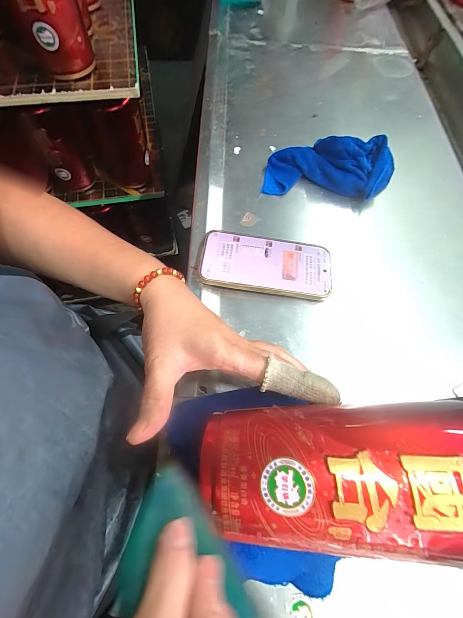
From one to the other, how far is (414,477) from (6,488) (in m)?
0.208

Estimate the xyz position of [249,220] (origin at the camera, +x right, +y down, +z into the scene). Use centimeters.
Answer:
(2.5, -12.1, 38.0)

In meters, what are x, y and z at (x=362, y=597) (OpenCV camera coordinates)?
(0.113, 0.247, 0.237)

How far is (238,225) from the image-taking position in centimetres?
37.8

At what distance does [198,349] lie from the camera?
207 mm

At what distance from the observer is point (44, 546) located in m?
0.157

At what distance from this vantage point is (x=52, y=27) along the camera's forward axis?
0.341 metres

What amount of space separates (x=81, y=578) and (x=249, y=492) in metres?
0.167

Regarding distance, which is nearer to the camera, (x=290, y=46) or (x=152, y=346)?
(x=152, y=346)

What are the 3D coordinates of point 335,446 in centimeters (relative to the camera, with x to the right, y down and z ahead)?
(5.8, 7.6, 15.3)

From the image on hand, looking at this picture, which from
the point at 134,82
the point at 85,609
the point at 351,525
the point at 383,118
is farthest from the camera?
the point at 383,118

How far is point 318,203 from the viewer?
0.403 meters

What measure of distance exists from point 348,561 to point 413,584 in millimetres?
54

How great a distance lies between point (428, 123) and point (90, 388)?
61.6 centimetres

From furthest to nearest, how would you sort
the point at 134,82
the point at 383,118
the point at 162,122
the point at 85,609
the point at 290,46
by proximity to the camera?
the point at 162,122 → the point at 290,46 → the point at 383,118 → the point at 134,82 → the point at 85,609

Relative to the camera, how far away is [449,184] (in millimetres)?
405

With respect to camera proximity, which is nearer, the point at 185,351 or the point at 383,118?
the point at 185,351

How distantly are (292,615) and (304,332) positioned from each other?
0.238 metres

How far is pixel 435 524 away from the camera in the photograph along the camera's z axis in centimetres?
13.1

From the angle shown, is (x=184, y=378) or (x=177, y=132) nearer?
(x=184, y=378)

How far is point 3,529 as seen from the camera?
13.9 centimetres

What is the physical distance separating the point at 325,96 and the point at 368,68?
0.383ft

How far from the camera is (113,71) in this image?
41.2 cm
